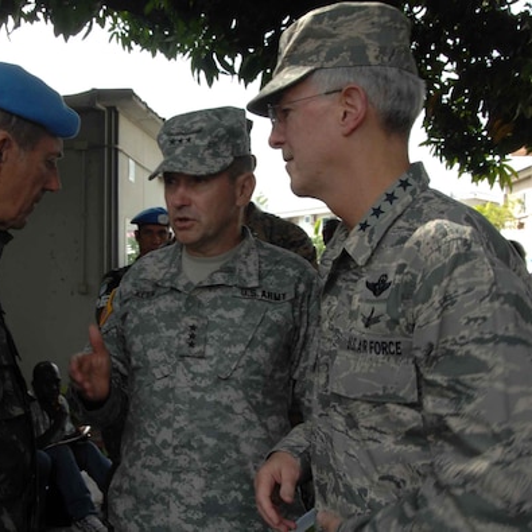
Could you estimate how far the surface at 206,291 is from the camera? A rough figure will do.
About 1.8 m.
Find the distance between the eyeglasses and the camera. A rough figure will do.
It's about 1.3 m away.
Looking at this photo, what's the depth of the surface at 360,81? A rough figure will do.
Estimated at 1.3 m.
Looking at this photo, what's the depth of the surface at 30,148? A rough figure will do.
Looks like 1.5 m.
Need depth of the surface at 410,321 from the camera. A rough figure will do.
Looks like 1.2 m.
